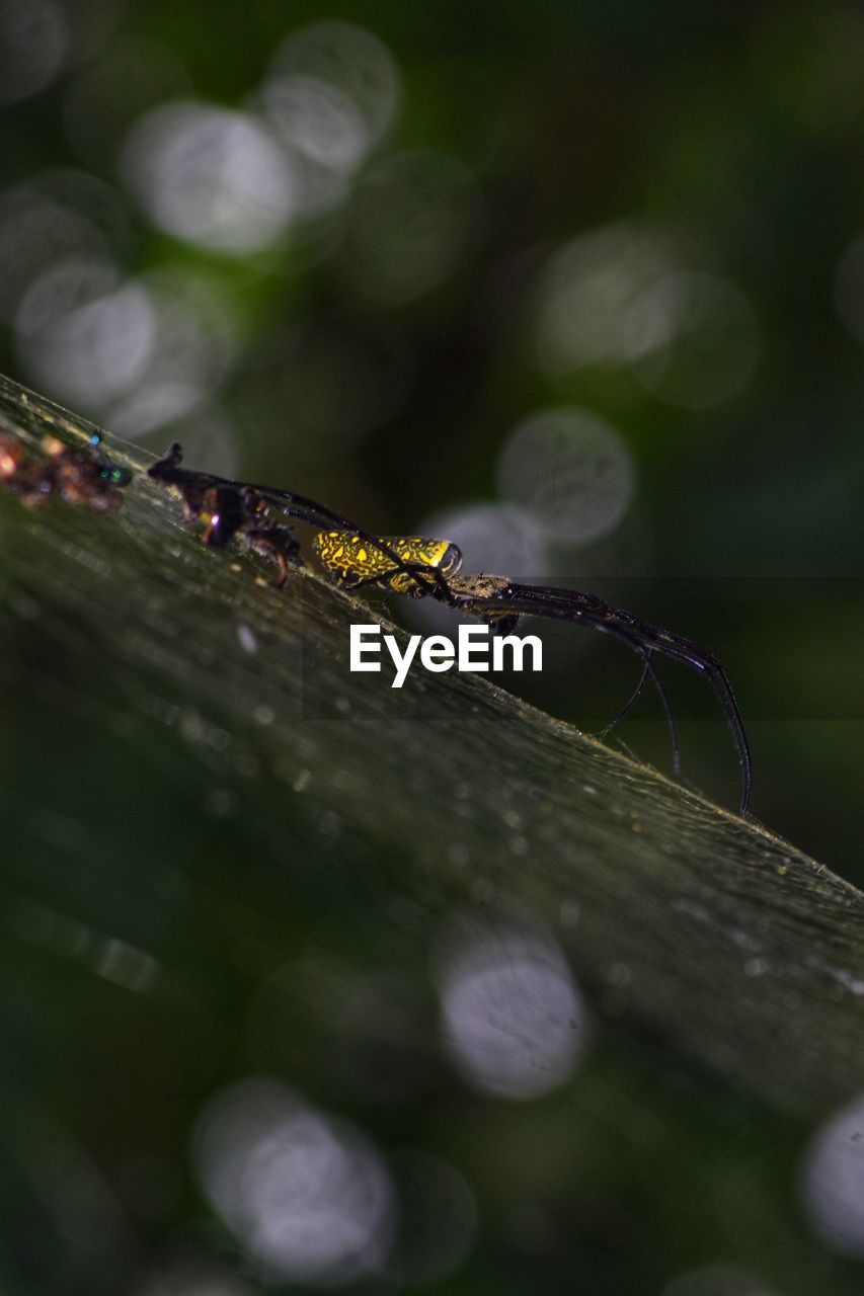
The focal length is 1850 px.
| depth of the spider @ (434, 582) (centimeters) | 25 |
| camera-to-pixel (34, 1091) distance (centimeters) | 35 |
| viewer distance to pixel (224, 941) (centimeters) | 37 |
